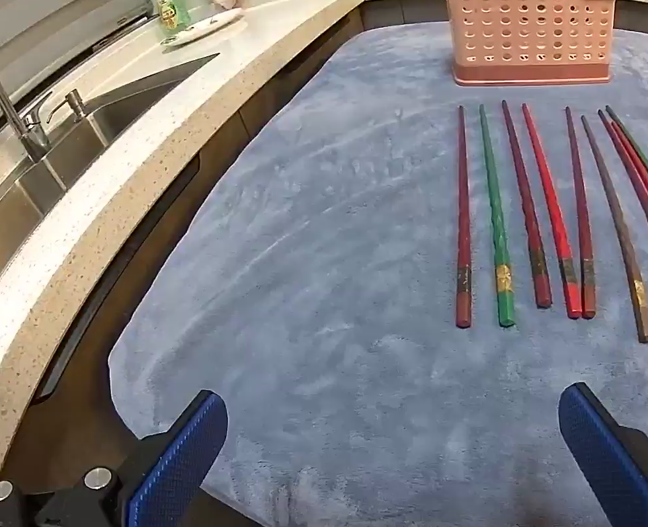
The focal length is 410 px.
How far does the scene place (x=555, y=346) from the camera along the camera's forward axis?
0.185 meters

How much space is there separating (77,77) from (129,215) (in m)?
0.717

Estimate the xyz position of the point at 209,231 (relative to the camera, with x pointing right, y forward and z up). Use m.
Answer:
(-0.098, 0.338, 0.027)

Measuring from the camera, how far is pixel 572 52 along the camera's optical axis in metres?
0.330

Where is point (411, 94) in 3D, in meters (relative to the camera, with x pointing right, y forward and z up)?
(0.089, 0.404, 0.182)

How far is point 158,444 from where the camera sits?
0.083 m

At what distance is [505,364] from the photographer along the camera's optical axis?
18.9 centimetres

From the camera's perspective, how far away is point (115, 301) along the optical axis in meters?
0.333

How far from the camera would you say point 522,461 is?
15.4cm

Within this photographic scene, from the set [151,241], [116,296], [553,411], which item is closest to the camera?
[553,411]

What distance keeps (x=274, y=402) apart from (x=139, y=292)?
0.211m

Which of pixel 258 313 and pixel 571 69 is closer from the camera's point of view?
pixel 258 313

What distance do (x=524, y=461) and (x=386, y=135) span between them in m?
0.295

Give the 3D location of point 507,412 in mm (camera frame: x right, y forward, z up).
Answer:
(86, 172, -72)

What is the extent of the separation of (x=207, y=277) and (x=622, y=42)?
24.59 inches

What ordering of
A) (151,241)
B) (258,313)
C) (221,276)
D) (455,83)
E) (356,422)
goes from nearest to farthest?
(356,422) < (258,313) < (221,276) < (151,241) < (455,83)

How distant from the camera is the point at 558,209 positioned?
24.0cm

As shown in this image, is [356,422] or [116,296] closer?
[356,422]

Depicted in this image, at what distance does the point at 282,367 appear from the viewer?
229 millimetres

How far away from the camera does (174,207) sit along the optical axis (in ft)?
1.291

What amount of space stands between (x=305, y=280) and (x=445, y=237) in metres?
0.097

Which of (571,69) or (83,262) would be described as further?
(571,69)

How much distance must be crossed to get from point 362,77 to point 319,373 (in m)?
0.386
